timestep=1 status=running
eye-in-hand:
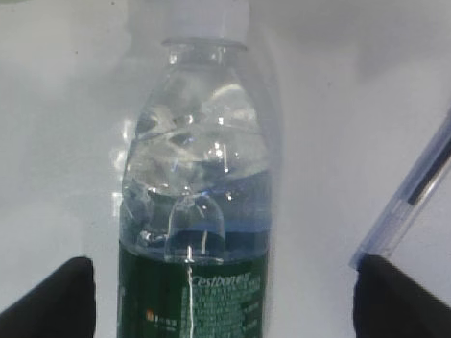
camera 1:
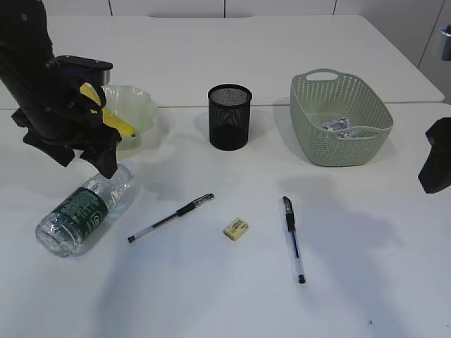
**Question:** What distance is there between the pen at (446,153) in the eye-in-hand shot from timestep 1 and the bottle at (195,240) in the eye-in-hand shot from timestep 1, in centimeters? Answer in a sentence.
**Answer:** The estimated distance from the bottle at (195,240) in the eye-in-hand shot from timestep 1 to the pen at (446,153) in the eye-in-hand shot from timestep 1 is 12.7 centimeters.

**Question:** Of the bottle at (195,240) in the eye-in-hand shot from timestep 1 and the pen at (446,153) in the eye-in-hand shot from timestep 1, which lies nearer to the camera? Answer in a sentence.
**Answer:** Of the bottle at (195,240) in the eye-in-hand shot from timestep 1 and the pen at (446,153) in the eye-in-hand shot from timestep 1, nearest the camera position is the bottle.

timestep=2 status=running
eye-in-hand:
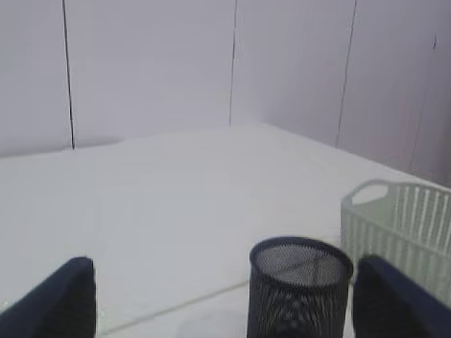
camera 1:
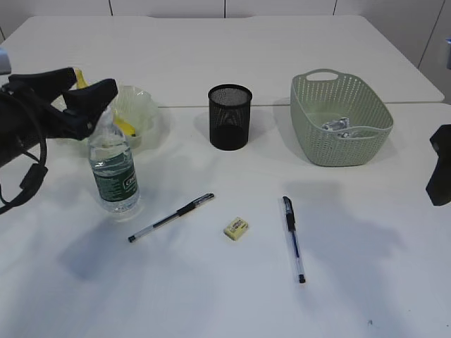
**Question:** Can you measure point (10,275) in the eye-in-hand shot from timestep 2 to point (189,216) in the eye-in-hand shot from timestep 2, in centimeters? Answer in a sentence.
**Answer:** Point (10,275) in the eye-in-hand shot from timestep 2 and point (189,216) in the eye-in-hand shot from timestep 2 sit about 25.0 centimeters from each other.

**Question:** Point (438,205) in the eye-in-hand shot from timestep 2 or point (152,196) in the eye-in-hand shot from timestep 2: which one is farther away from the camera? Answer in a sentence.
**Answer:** Of point (438,205) in the eye-in-hand shot from timestep 2 and point (152,196) in the eye-in-hand shot from timestep 2, the one with the larger depth is point (152,196) in the eye-in-hand shot from timestep 2.

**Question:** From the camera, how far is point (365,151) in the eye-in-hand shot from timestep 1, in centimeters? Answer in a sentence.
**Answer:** The image puts point (365,151) in the eye-in-hand shot from timestep 1 at a depth of 21.7 centimeters.

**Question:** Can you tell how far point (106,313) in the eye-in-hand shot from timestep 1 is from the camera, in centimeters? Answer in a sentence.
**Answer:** Point (106,313) in the eye-in-hand shot from timestep 1 appears at a camera distance of 22.4 centimeters.

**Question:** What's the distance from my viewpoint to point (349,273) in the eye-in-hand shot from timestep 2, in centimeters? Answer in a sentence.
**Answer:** Measured from the camera, point (349,273) in the eye-in-hand shot from timestep 2 is 37.7 centimeters away.

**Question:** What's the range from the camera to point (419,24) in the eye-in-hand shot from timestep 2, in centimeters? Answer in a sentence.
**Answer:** The estimated depth of point (419,24) in the eye-in-hand shot from timestep 2 from the camera is 139.5 centimeters.

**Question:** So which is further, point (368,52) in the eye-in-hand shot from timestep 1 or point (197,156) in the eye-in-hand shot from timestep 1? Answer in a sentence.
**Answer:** As for point (368,52) in the eye-in-hand shot from timestep 1 and point (197,156) in the eye-in-hand shot from timestep 1, the farther away is point (368,52) in the eye-in-hand shot from timestep 1.

